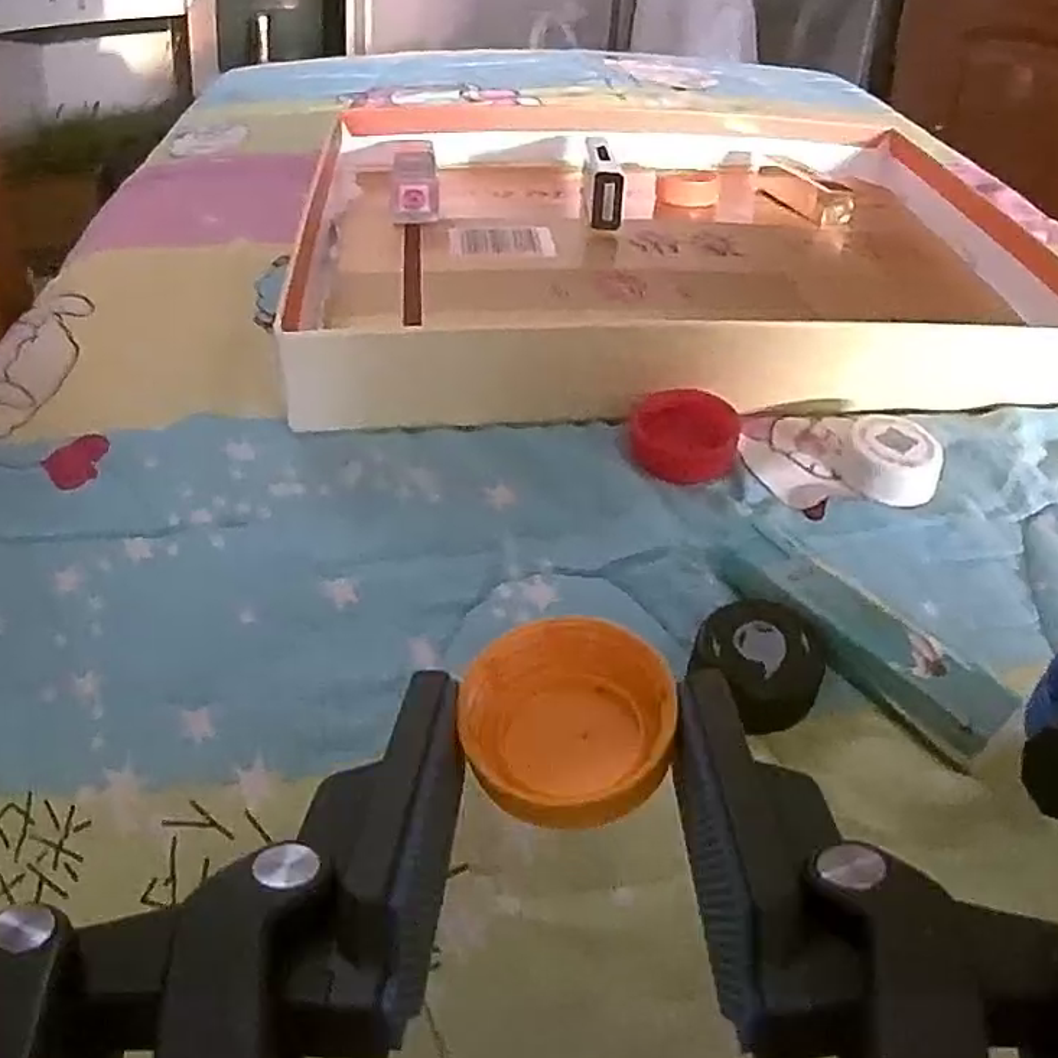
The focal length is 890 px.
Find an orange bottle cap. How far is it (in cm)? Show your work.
Pixel: (570, 746)
Opposite edges: (567, 615), (567, 829)
Size in pixels = 829 - 615 = 214 px
Real size: about 3.0 cm
Distance = focal length * real size / size in pixels = 890 * 3.0 / 214 = 12.5 cm
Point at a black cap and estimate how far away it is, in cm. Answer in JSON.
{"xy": [762, 663], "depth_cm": 18.1}
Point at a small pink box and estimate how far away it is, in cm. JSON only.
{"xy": [416, 185], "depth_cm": 34.4}
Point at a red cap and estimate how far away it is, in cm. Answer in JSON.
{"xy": [686, 432], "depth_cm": 25.3}
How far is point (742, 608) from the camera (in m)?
0.194
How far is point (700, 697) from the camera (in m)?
0.111
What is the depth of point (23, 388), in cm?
25.3
